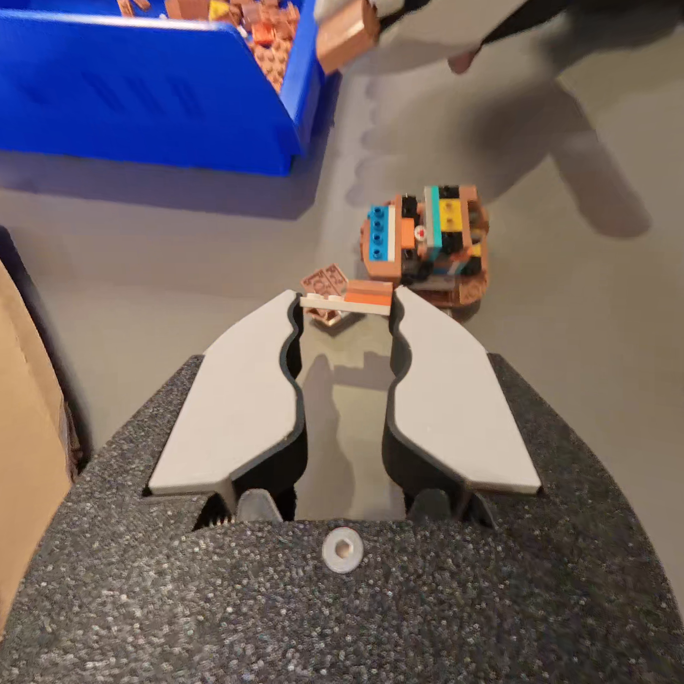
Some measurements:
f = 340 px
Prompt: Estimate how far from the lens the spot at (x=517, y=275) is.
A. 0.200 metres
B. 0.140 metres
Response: A. 0.200 metres

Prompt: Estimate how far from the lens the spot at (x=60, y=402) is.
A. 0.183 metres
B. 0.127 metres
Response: A. 0.183 metres

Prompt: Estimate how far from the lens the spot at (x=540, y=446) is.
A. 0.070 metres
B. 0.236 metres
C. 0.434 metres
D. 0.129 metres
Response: A. 0.070 metres

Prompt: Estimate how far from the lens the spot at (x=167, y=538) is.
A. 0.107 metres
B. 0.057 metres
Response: B. 0.057 metres

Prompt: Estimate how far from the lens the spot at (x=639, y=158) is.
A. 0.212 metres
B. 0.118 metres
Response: A. 0.212 metres

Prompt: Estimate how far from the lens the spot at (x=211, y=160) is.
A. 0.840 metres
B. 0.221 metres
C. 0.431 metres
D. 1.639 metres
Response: B. 0.221 metres

